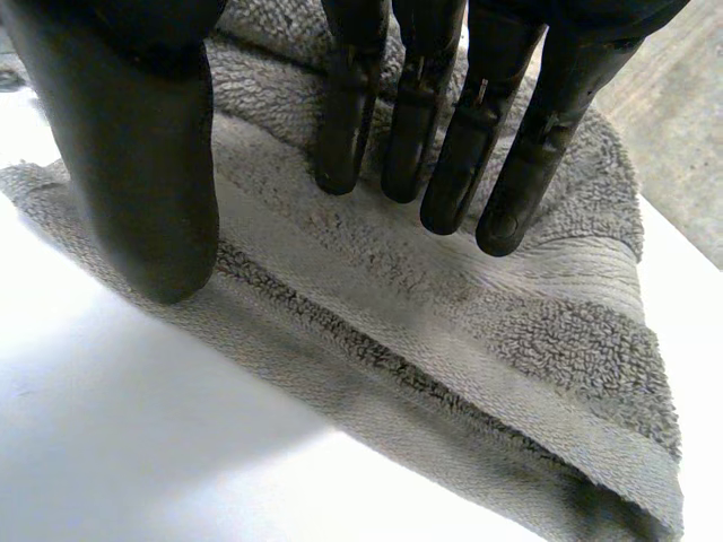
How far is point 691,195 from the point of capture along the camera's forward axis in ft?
1.640

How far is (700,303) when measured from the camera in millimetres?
395

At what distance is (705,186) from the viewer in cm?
49.0

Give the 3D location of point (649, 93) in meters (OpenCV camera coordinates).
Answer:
(0.341, -0.204, 0.515)

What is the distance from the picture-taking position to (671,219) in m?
0.515

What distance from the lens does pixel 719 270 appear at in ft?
1.524

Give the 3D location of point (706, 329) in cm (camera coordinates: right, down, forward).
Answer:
(29.4, 5.2, 37.1)

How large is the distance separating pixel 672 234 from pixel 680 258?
1.65 inches

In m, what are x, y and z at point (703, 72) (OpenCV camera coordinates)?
(0.375, -0.211, 0.479)

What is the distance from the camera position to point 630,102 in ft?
1.734

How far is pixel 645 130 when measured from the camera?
0.522 m

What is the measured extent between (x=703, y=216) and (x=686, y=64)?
0.169 m

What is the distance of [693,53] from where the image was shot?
482mm

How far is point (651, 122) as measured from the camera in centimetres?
51.7
